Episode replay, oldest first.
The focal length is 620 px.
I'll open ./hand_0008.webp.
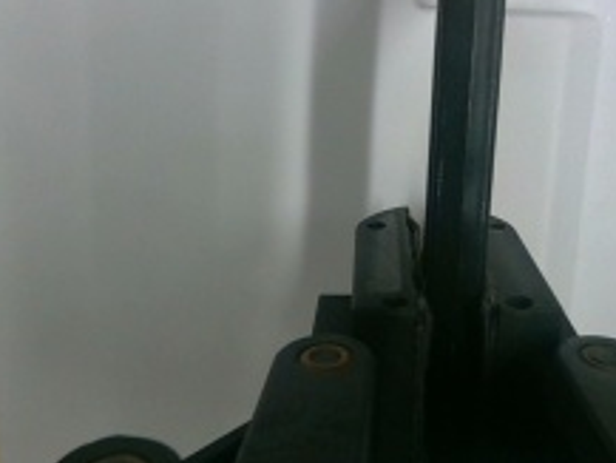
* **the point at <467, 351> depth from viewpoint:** 0.083 m
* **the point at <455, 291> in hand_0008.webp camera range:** 0.084 m
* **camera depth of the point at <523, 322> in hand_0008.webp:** 0.076 m
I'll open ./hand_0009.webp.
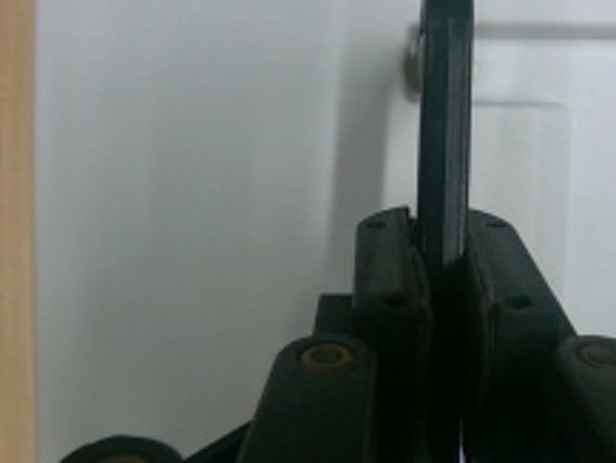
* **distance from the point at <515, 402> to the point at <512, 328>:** 0.010 m
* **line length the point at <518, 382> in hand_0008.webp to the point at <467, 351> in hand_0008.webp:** 0.009 m
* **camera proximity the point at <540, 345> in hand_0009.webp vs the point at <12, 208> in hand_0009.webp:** The point at <540, 345> in hand_0009.webp
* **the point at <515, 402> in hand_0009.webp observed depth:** 0.077 m
